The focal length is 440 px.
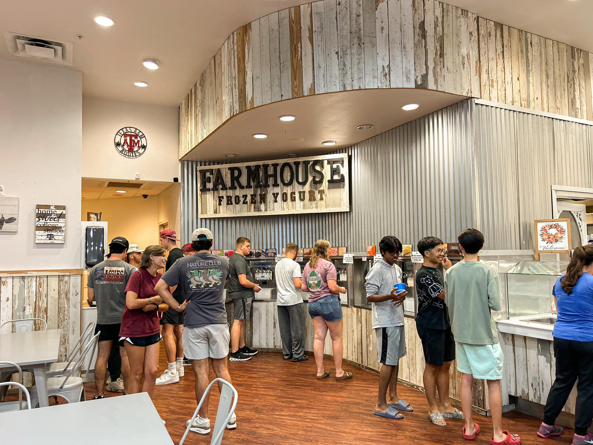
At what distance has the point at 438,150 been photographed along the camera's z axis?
15.8 ft

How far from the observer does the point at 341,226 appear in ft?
21.8

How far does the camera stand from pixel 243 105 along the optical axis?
4734 millimetres

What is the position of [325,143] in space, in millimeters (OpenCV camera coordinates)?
(423, -1135, 6320)

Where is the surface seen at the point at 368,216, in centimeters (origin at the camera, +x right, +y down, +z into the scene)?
(99, -9, 606)

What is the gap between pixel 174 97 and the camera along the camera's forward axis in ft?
22.1

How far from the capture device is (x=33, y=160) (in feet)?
17.8

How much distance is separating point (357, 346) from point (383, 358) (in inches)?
72.0

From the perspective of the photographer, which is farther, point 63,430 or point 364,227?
point 364,227

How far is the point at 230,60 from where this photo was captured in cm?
496

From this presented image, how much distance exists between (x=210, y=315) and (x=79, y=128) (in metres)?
3.61

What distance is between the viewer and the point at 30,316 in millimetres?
5141

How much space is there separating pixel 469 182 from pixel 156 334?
3.27m

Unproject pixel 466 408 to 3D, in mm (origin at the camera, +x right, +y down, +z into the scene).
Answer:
(1325, 1451, 3420)

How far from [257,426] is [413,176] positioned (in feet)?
10.5

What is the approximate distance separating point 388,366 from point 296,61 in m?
3.03

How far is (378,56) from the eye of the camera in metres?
4.17

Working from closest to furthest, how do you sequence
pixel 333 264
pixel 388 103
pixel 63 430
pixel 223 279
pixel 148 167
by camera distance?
1. pixel 63 430
2. pixel 223 279
3. pixel 388 103
4. pixel 333 264
5. pixel 148 167

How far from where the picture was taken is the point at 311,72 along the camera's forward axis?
4.31 m

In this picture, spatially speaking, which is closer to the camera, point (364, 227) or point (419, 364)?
point (419, 364)

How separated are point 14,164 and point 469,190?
5.26 meters

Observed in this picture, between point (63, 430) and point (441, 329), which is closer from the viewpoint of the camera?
point (63, 430)

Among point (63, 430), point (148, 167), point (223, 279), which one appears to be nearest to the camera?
point (63, 430)
